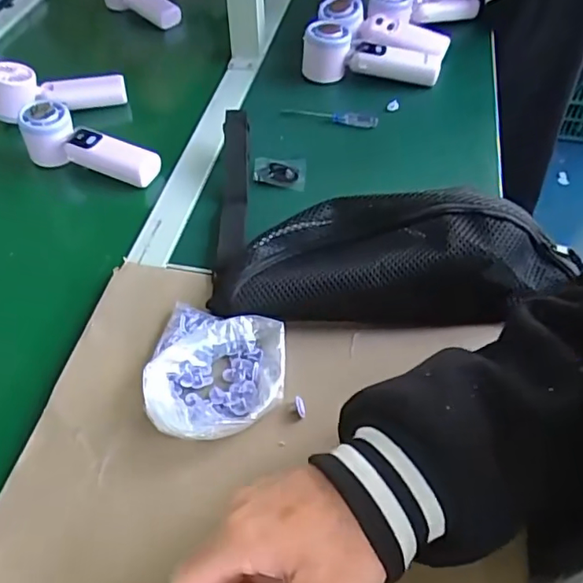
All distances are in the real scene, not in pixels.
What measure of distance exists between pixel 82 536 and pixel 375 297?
0.280 meters

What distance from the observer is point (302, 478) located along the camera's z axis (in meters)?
0.278

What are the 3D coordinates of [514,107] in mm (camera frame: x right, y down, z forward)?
(359, -299, 960)

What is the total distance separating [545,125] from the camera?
98.1cm

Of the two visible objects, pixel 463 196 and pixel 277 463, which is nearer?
pixel 277 463

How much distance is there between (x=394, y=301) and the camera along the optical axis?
46.2 cm

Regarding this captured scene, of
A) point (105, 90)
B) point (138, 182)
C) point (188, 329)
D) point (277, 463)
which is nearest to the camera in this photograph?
point (277, 463)

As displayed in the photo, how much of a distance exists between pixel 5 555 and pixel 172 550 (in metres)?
0.101

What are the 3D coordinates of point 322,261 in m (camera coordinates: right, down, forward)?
(0.024, -0.024, 0.468)

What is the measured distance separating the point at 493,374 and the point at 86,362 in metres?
0.292

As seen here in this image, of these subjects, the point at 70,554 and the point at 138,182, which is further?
the point at 138,182

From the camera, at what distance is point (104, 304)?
0.461m

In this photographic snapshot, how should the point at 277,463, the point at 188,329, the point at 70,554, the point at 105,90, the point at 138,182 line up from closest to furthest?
the point at 70,554 < the point at 277,463 < the point at 188,329 < the point at 138,182 < the point at 105,90

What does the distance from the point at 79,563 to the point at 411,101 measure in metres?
0.612

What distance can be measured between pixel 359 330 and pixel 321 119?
0.323 meters

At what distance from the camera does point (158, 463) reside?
1.220 ft

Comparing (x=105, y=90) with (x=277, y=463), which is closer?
(x=277, y=463)

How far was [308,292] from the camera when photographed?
43.4 cm

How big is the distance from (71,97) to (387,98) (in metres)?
0.394

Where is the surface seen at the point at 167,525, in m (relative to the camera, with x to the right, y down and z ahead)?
(-0.078, 0.148, 0.335)

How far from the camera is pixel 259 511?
26.8cm

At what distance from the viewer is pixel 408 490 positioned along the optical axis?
270 mm

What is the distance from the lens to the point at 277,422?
39.2cm
